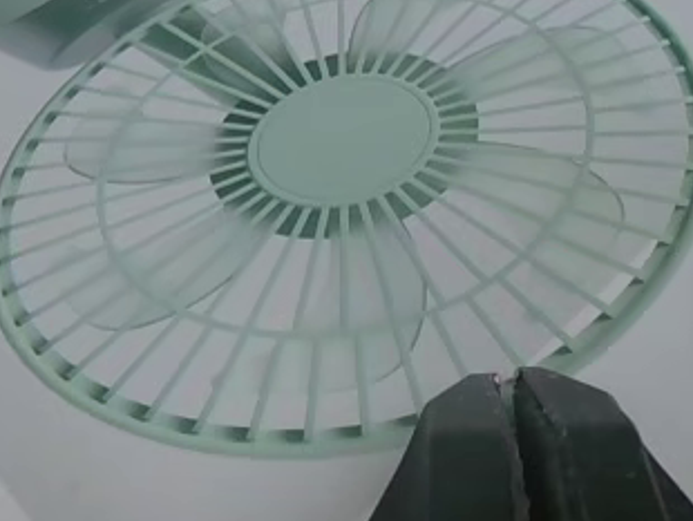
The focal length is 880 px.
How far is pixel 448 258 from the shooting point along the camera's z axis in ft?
0.385

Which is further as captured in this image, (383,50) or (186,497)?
(383,50)

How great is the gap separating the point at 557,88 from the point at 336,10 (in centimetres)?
4.6

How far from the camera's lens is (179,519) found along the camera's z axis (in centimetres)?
9.9

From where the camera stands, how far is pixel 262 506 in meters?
0.098

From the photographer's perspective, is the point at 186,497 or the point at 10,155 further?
the point at 10,155

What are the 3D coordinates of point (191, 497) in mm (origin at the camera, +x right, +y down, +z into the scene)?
(-18, 27, 101)

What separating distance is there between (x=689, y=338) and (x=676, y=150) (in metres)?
0.032

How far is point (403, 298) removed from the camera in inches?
4.50

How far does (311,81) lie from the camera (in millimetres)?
148

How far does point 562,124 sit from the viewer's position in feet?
0.425

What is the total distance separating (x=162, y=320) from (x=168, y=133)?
1.52 inches

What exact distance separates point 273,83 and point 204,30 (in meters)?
0.023

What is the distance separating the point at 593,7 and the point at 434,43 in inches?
1.06

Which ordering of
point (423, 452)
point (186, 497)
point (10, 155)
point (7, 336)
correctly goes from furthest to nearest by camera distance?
point (10, 155) → point (7, 336) → point (186, 497) → point (423, 452)

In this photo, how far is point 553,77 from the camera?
136mm

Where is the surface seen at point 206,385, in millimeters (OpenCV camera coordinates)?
(-17, 16, 111)

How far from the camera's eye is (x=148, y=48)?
164mm

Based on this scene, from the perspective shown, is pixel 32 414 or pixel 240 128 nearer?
pixel 32 414

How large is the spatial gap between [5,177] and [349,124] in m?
0.055

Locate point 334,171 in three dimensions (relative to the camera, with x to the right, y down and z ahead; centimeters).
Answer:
(-0.1, -1.3, 13.3)

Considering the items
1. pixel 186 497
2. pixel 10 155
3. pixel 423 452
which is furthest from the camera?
pixel 10 155

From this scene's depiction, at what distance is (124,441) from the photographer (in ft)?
0.354
